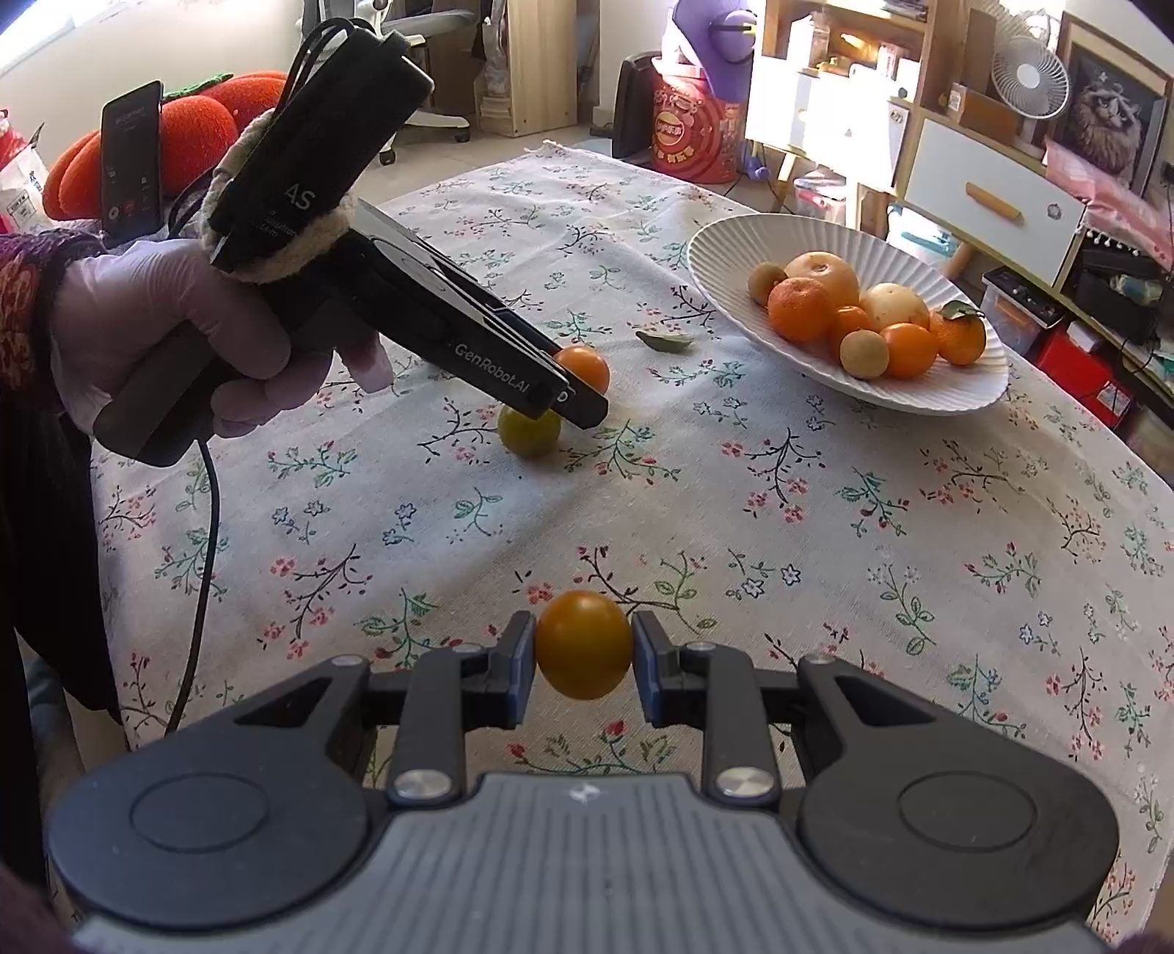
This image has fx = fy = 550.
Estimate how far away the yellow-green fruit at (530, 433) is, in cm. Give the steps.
Real span ≈ 2.8 cm
Opposite edges: (498, 431), (558, 436)
Span in the image = √((558 − 498)² + (436 − 431)²) = 60 px
Depth = focal length × real span / span in the image = 550 × 2.8 / 60 = 25.7 cm
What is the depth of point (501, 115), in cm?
154.6
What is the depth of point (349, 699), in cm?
7.7
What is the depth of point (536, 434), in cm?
24.4
